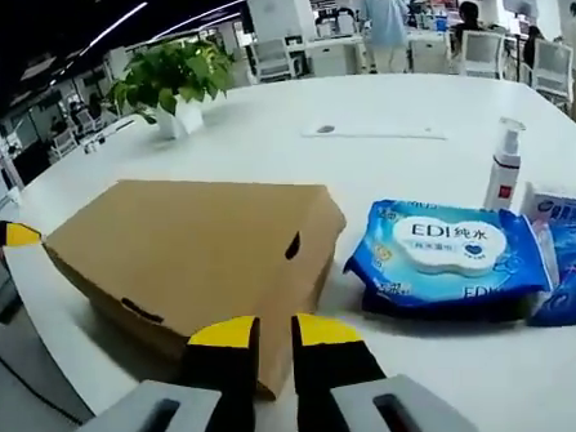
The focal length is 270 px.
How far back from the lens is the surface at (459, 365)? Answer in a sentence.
The distance between the lens and the surface at (459, 365) is 0.5 ft.
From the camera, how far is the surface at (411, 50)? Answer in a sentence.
The surface at (411, 50) sits 7.3 ft from the camera.
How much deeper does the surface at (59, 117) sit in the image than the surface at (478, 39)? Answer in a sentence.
Measured from the camera, the surface at (59, 117) sits behind the surface at (478, 39) by 8.9 ft.
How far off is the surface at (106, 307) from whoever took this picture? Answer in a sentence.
The surface at (106, 307) has a depth from the camera of 0.6 ft.
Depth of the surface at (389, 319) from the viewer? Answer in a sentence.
Measured from the camera, the surface at (389, 319) is 0.7 ft away.
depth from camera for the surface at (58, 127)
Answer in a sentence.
The camera's distance to the surface at (58, 127) comes out to 13.4 ft.
